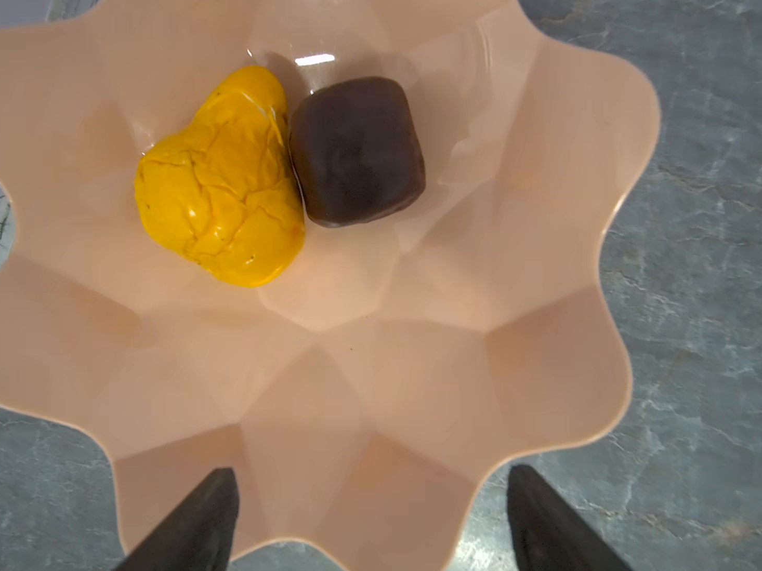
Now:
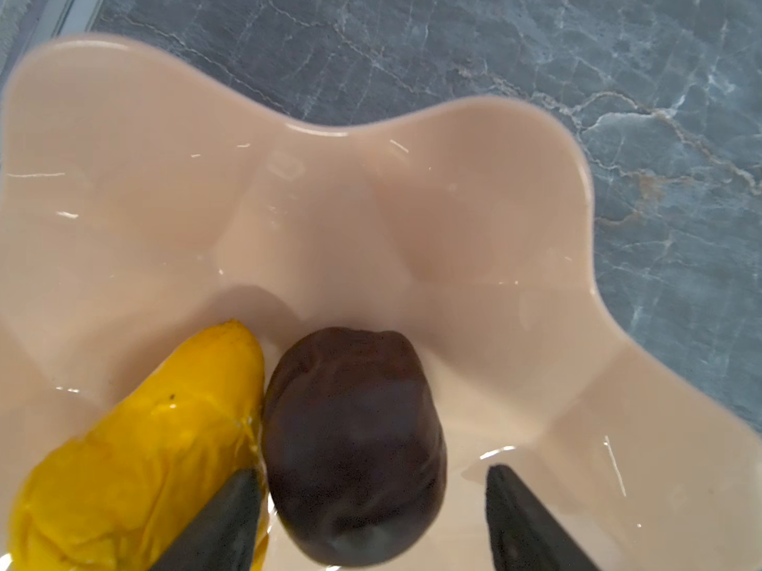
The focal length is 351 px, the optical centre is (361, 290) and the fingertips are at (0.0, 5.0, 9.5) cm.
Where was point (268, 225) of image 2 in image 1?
[287, 24]
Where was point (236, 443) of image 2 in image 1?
[267, 134]
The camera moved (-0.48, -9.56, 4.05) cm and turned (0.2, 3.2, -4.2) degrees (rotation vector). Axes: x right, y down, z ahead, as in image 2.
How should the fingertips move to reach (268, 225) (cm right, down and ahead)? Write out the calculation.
Same point in image 1: (287, 24)
Lens distortion: small, but non-square pixels can throw off triangulation
Depth by eye ≈ 10.4 cm
Right of the camera = (x - centre x) × depth / focal length = (268 - 361) × 10.4 / 351 = -2.8 cm
Down from the camera = (y - centre y) × depth / focal length = (225 - 290) × 10.4 / 351 = -1.9 cm
From the fingertips = (right, down, depth) - fingertips = (-2.8, -1.9, 10.4) - (0.0, 5.0, 9.5) = (-2.8, -6.9, 0.9) cm
Between the fingers? no
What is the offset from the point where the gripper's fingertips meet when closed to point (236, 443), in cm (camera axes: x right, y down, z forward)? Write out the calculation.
Same point in image 1: (267, 134)
Lens distortion: small
Without the rotation = (267, 134) rotated by (-0.2, -3.2, 4.2) degrees = (258, 126)
Disparity in y = 126 - 443 = -317 px
Pixels from centre = 126 - 290 = -164 px
Depth = (focal length × move down - pixels from centre × move ahead) / disparity = (351 × (-9.56) - (-164) × 4.05) / (-317) = (-3355.56 - (-664.2)) / (-317) = -2691.36 / (-317) = 8.5 cm
Right of the camera ≈ -3.1 cm
Down from the camera ≈ 3.5 cm
From the fingertips = (right, down, depth) - fingertips = (-3.1, 3.5, 8.5) - (0.0, 5.0, 9.5) = (-3.1, -1.5, -1.0) cm
Between the fingers? no
